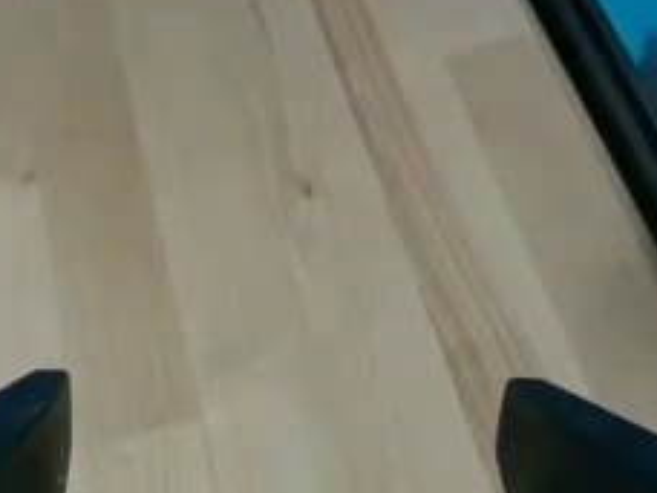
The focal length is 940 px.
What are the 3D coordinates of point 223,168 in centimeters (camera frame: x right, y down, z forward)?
(-4.7, -3.3, 40.2)

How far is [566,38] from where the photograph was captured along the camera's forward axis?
0.436 m

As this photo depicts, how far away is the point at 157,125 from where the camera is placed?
0.412 m

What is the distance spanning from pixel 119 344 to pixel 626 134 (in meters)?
0.226

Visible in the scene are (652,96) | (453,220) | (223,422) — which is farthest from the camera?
(652,96)

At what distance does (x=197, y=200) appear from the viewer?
394 mm

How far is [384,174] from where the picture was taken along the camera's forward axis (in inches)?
15.79

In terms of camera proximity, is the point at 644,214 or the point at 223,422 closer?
the point at 223,422

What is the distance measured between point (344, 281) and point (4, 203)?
151mm

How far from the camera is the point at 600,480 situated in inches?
3.38

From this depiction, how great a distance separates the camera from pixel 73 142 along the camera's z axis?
0.407 meters

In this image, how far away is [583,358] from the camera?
36.3 cm

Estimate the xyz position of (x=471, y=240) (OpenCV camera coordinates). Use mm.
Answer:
(55, -2, 386)

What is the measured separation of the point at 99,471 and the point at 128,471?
0.011 metres

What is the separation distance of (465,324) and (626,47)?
0.154 m

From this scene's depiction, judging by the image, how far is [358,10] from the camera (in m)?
0.445

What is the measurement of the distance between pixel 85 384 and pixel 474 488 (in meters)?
0.149

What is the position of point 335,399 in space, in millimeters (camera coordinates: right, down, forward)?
(1, 57, 353)

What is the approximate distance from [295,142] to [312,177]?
0.76 inches

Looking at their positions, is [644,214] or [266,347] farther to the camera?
[644,214]

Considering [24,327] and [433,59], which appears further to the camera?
[433,59]

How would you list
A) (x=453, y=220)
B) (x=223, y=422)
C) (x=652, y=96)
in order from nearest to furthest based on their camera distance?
1. (x=223, y=422)
2. (x=453, y=220)
3. (x=652, y=96)

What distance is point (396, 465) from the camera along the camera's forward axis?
0.341 meters
